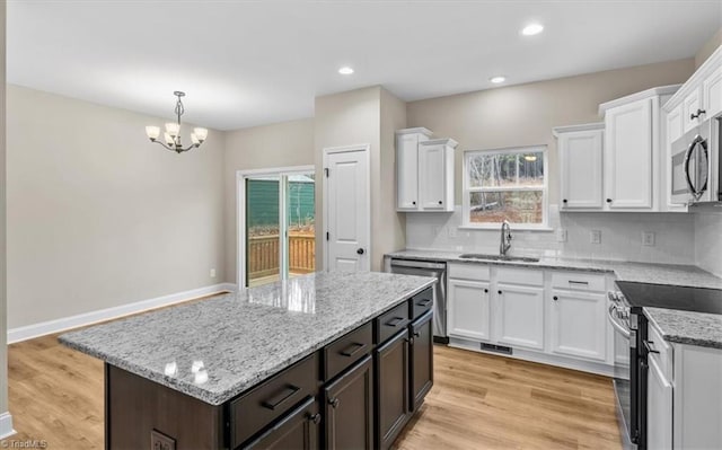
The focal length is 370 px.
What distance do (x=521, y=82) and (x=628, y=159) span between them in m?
1.39

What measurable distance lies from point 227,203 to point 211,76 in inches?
118

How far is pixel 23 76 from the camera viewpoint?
3779mm

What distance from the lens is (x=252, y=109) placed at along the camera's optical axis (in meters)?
5.13

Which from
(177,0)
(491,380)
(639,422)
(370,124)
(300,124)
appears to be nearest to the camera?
(639,422)

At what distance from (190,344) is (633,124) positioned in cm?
360

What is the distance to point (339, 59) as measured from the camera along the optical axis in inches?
134

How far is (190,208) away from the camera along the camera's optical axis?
590 centimetres

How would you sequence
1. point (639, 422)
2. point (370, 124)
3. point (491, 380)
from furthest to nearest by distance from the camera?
point (370, 124) > point (491, 380) > point (639, 422)

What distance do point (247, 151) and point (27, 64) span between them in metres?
3.02

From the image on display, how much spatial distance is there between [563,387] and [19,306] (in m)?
5.50

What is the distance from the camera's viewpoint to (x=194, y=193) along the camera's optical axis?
5.96 m

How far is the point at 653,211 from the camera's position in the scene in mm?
3020

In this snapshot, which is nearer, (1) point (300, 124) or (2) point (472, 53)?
(2) point (472, 53)

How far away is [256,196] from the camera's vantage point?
631cm

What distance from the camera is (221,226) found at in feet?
21.2

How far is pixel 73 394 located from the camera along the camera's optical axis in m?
2.87

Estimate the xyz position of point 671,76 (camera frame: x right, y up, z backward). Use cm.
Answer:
(283, 136, -338)

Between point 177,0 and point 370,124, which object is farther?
point 370,124

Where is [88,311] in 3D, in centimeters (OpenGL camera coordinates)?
(-342, -109, -466)

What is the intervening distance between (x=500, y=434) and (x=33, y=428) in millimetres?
3029

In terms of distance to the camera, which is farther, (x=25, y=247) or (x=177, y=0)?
(x=25, y=247)

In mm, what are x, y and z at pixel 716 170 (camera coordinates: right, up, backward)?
(1558, 237, -1624)
